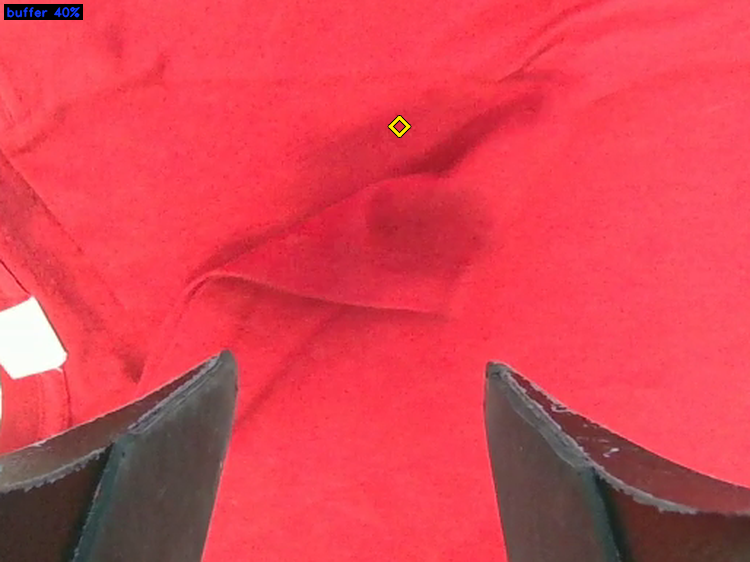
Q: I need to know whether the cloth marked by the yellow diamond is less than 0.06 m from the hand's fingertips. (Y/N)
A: N
